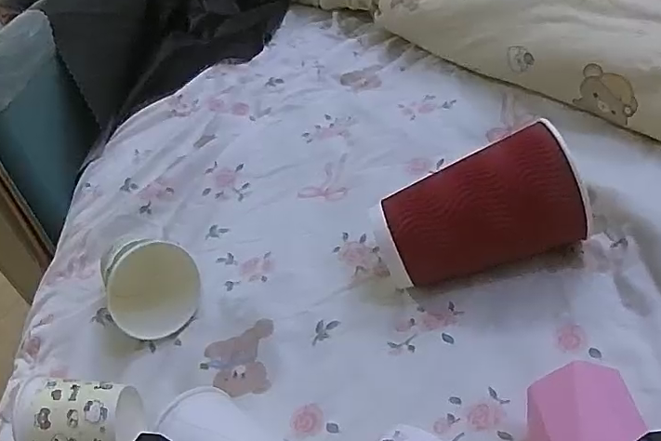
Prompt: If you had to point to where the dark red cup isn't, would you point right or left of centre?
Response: Left.

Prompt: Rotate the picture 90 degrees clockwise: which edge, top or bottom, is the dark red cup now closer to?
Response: Bottom.

